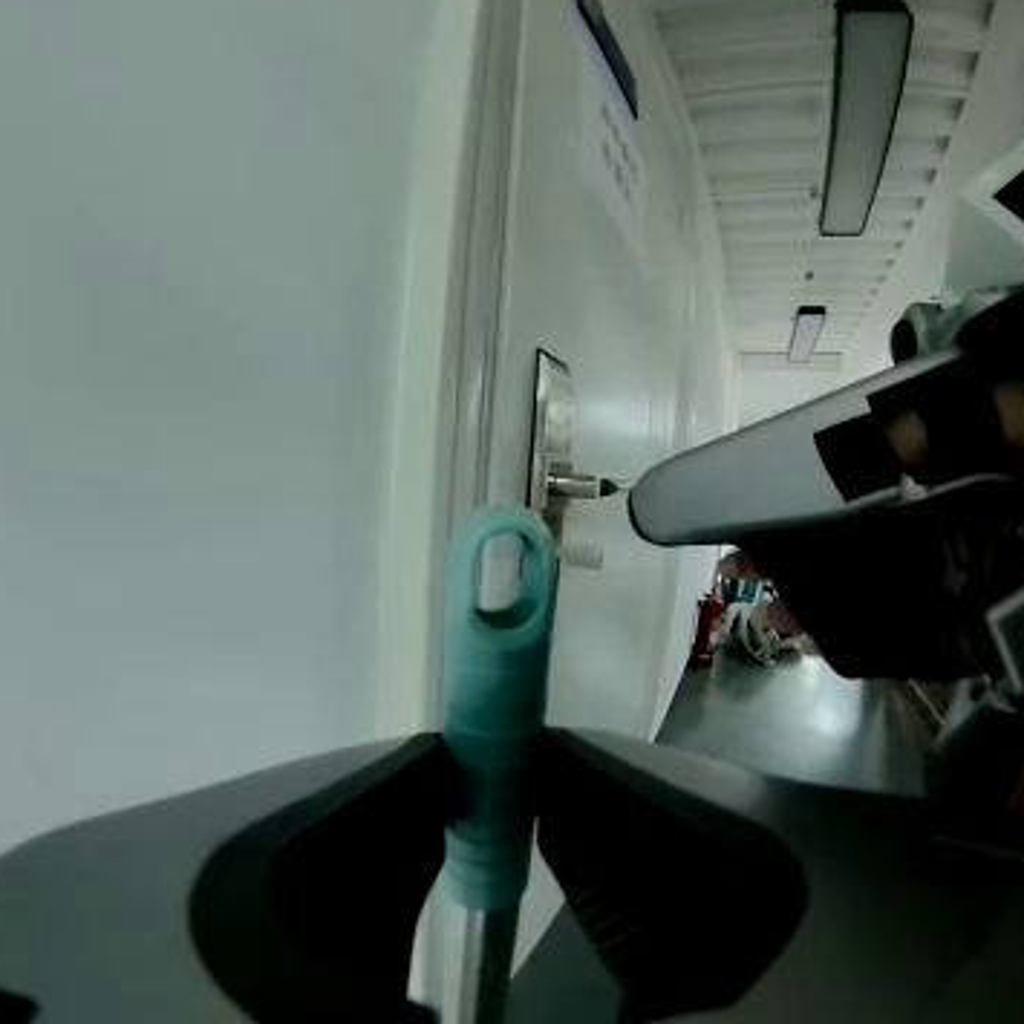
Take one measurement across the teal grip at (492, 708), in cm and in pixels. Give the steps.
Real span ~ 2.3 cm
Endpoints: (446, 708), (544, 710)
Span in the image = sqrt((544 - 446)**2 + (710 - 708)**2) = 98 px
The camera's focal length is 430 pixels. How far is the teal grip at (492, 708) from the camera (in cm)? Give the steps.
Depth = focal length * real span / span in the image = 430 * 2.3 / 98 = 10.1 cm
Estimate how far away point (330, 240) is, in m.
0.196
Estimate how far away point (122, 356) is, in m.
0.127
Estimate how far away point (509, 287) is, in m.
0.341
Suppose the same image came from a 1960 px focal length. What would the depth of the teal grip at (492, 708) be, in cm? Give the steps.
Depth = focal length * real span / span in the image = 1960 * 2.3 / 98 = 46.0 cm
